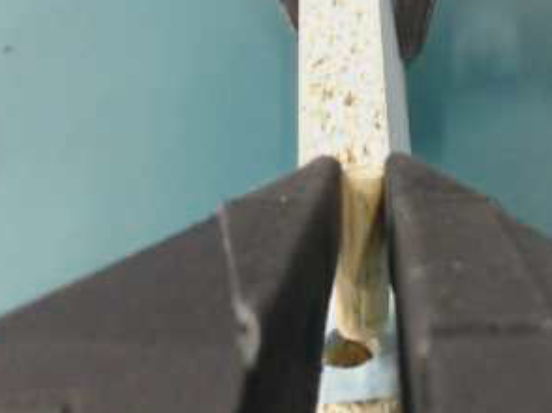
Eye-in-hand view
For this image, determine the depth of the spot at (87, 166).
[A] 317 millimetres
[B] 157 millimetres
A
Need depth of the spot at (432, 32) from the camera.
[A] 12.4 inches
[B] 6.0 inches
A
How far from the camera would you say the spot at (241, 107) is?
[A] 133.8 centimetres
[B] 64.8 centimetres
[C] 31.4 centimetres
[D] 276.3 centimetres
C
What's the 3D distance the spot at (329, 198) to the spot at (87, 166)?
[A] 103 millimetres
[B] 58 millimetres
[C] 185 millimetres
C
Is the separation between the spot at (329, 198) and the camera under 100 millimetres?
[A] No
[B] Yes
A
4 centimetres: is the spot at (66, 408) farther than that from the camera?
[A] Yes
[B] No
A
